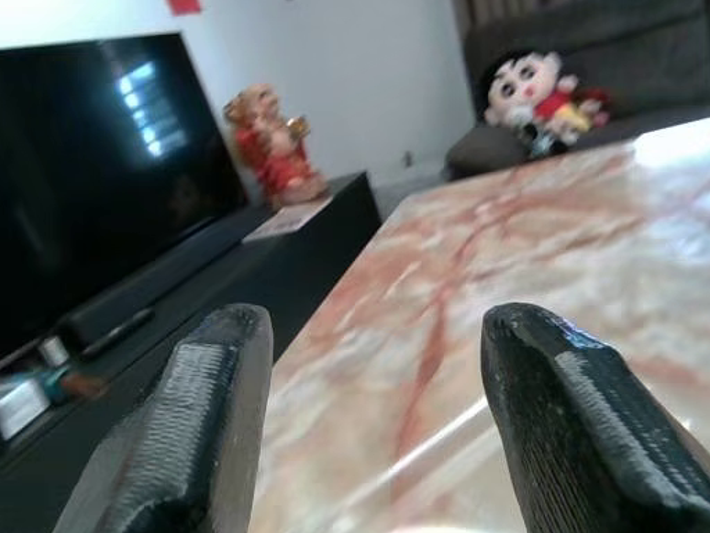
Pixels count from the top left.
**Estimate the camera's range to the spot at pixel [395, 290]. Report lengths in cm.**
I'd say 55.9 cm.

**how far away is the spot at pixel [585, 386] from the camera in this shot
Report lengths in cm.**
6.8 cm, roughly.

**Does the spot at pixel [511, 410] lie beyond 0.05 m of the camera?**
Yes

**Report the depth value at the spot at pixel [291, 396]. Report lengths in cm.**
About 43.5 cm from the camera.

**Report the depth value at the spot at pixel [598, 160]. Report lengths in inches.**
Somewhere near 29.1 in.

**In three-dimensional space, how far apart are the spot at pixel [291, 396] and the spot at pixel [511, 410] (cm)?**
Approximately 36.0 cm.

